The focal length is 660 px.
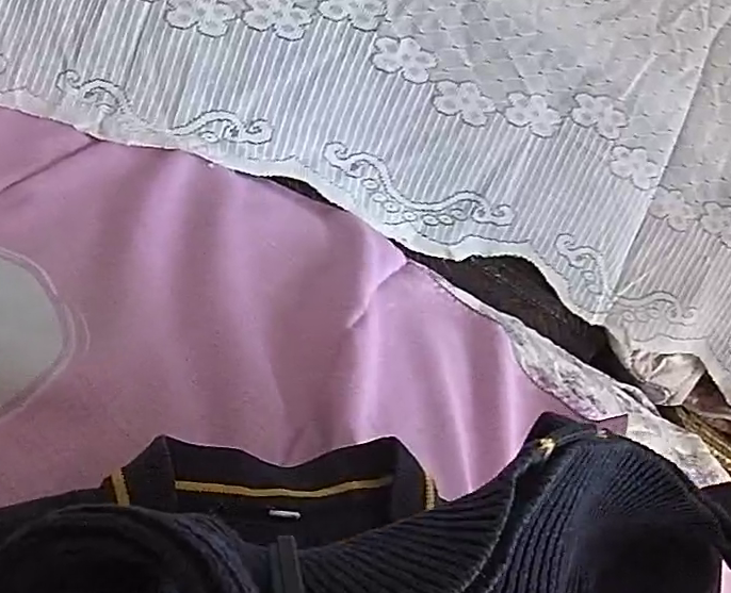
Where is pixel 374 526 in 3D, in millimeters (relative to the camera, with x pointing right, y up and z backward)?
(6, -104, -288)

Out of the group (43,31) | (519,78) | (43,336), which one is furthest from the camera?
(519,78)

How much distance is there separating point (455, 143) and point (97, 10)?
317 millimetres

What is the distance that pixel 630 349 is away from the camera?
2.109 ft

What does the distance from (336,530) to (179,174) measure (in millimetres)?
284

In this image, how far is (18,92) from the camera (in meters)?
0.453

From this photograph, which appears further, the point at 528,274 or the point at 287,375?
the point at 528,274

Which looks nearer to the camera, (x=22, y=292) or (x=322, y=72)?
(x=22, y=292)

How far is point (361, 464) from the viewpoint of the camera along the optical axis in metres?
0.309

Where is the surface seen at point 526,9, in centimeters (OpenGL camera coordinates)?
(14.4, 24.4, -51.0)

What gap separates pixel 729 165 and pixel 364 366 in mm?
438

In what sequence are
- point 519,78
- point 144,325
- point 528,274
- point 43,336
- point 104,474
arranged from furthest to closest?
point 528,274, point 519,78, point 144,325, point 43,336, point 104,474

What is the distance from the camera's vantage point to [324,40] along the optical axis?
510mm

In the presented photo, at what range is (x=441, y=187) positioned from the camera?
57.8 centimetres

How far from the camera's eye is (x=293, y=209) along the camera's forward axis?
50.3cm

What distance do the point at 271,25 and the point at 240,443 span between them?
13.84 inches

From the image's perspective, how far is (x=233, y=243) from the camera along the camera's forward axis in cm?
42.2

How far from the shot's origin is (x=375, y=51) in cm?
52.0

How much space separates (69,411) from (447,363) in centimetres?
27.3

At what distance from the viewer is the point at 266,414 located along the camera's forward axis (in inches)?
12.81

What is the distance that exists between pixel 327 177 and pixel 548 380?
0.249m

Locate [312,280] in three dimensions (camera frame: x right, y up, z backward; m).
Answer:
(-0.035, 0.011, -0.436)

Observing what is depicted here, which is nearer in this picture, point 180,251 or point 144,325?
point 144,325
